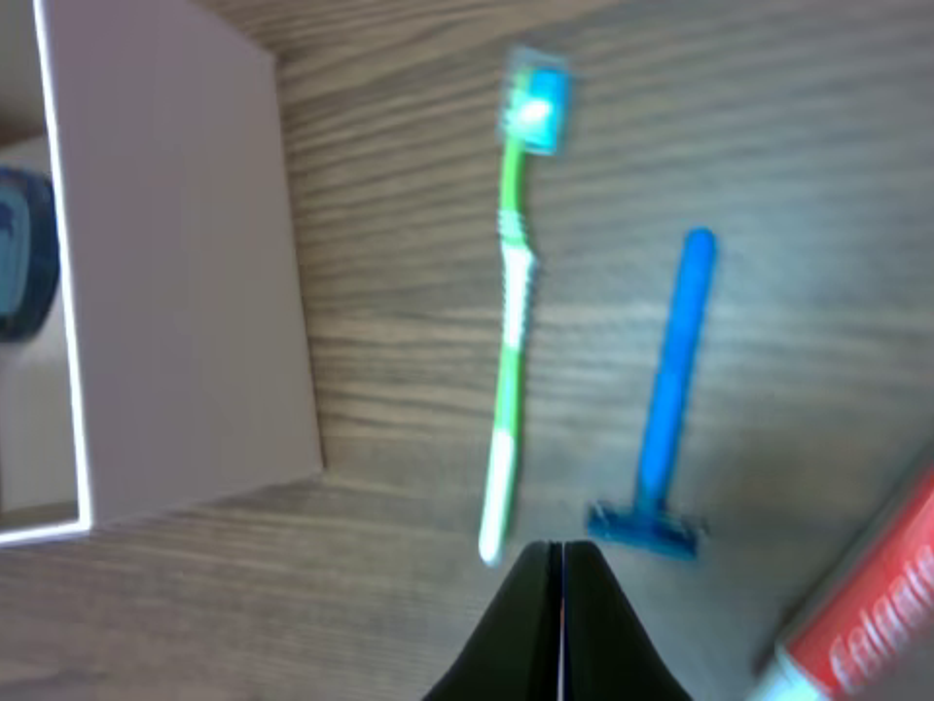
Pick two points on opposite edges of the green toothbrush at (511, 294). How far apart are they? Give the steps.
Physical size ≈ 19.1 cm
Endpoints: (479, 552), (541, 56)
Size in pixels = √((541 − 479)² + (552 − 56)²) = 500 px
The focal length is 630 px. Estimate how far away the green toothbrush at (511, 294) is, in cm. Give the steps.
Distance from the camera = focal length × physical size / size in pixels = 630 × 19.1 / 500 = 24.1 cm
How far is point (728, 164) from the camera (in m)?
0.227
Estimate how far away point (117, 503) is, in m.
0.175
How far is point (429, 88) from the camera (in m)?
0.260
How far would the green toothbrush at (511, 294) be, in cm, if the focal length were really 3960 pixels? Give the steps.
Distance from the camera = focal length × physical size / size in pixels = 3960 × 19.1 / 500 = 151.3 cm
